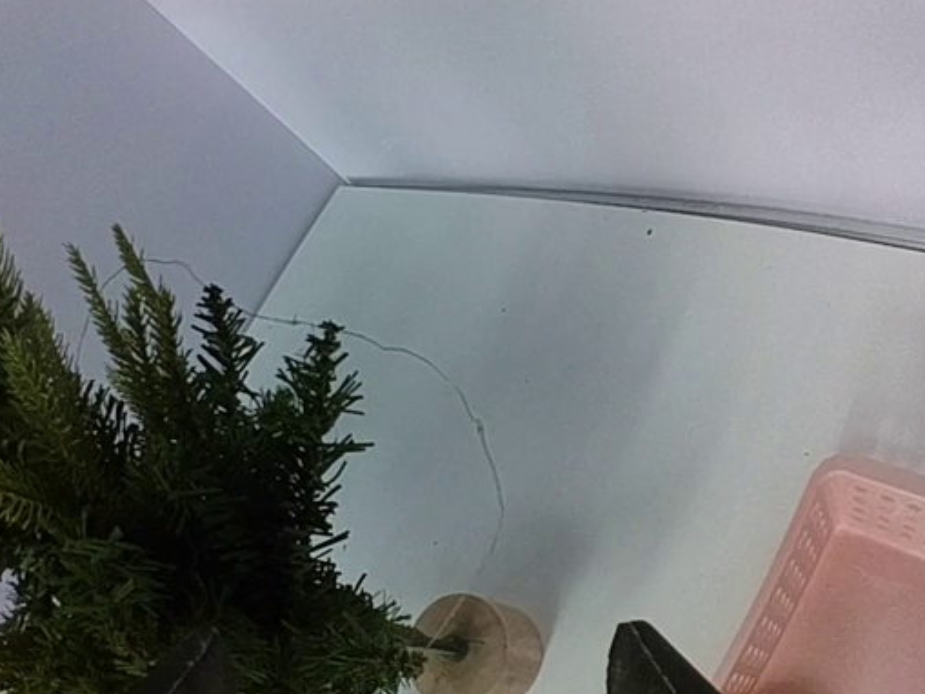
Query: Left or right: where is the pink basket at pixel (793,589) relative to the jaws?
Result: Should be right.
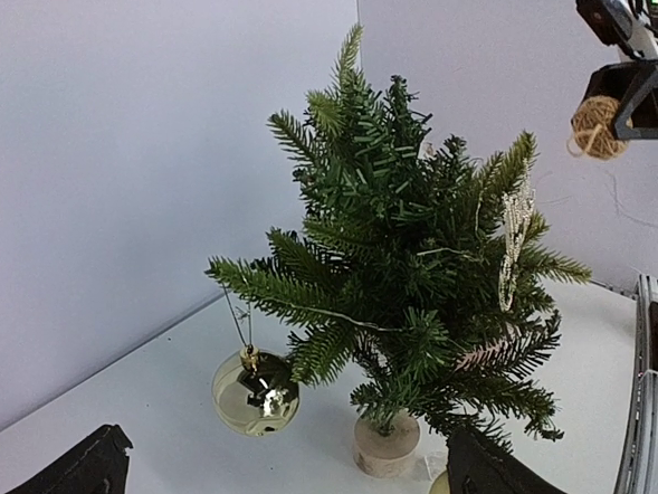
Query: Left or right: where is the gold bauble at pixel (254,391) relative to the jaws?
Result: Should be left.
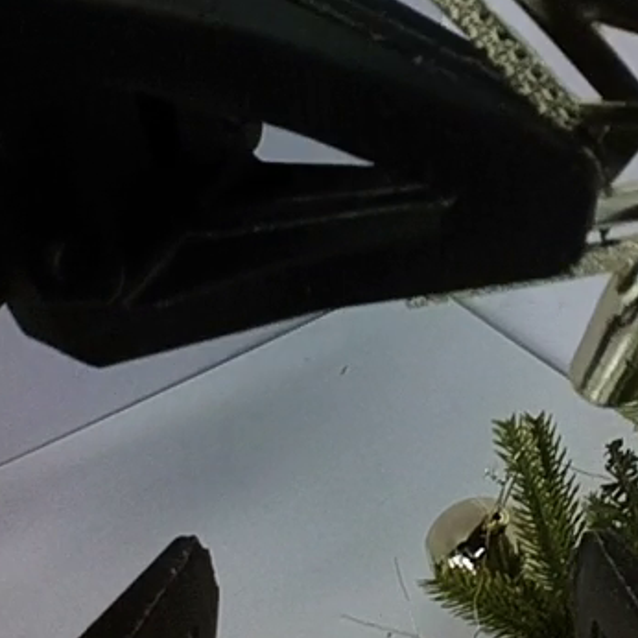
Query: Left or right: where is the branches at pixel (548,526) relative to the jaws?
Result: Should be right.
